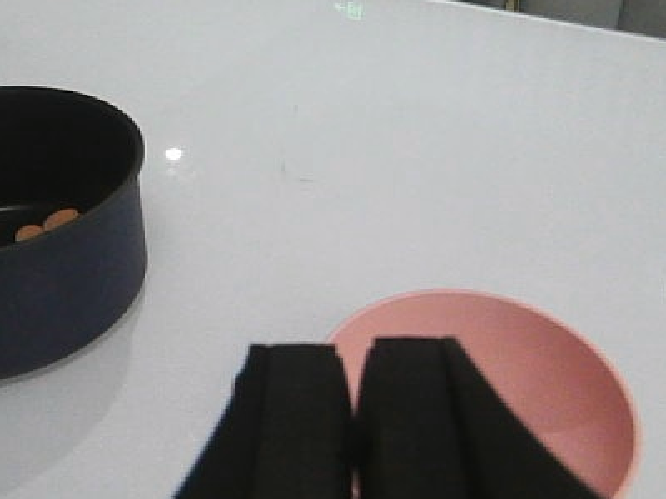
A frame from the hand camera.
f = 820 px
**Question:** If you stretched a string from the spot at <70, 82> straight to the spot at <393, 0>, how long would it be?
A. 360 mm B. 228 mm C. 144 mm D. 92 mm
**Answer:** A

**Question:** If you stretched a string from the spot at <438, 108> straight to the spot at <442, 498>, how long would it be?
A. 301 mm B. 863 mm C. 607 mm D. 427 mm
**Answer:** C

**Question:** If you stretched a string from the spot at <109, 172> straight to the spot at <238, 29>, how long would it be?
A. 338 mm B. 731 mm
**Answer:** A

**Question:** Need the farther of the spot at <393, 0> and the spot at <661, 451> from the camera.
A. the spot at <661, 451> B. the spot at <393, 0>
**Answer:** B

